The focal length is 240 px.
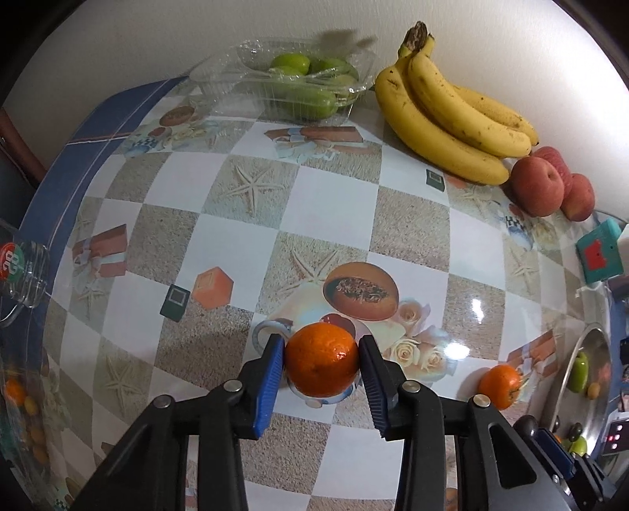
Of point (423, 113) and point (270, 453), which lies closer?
point (270, 453)

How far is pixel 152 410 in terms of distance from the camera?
5.8 cm

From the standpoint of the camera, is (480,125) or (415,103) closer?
(480,125)

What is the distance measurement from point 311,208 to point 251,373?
0.129 metres

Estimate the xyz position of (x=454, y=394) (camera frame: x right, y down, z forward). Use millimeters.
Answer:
(103, 89, 146)

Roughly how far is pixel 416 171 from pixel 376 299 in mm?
129

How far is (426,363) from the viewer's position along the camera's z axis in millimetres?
153

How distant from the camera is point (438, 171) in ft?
0.662

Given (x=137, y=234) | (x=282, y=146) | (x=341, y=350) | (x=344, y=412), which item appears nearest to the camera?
(x=341, y=350)

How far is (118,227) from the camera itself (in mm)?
164

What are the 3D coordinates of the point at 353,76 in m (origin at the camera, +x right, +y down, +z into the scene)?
(0.035, -0.203, 0.181)

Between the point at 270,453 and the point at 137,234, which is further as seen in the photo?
the point at 137,234

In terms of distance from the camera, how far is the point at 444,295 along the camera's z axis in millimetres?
166

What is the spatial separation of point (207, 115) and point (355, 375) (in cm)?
29.4

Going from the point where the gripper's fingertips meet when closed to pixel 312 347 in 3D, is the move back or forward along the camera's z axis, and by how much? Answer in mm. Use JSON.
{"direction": "back", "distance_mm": 21}

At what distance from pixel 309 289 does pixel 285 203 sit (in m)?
0.069

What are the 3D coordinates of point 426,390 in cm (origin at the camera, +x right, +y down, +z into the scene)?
(3.8, 4.0, 7.3)

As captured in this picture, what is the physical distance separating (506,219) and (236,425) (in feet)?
0.923

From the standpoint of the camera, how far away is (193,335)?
0.148 metres

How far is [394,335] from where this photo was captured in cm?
15.8

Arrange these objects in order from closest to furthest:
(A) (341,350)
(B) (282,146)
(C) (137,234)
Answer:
(A) (341,350) < (C) (137,234) < (B) (282,146)

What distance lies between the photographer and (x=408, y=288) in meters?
0.166

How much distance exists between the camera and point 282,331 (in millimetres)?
154

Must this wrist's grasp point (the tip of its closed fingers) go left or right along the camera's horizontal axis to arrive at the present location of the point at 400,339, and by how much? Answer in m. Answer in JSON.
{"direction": "right", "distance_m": 0.057}

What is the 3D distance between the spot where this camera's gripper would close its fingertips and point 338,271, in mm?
55

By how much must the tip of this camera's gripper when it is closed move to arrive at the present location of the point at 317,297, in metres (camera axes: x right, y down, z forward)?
(0.000, -0.021, 0.031)

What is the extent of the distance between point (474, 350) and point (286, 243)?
16.9 centimetres
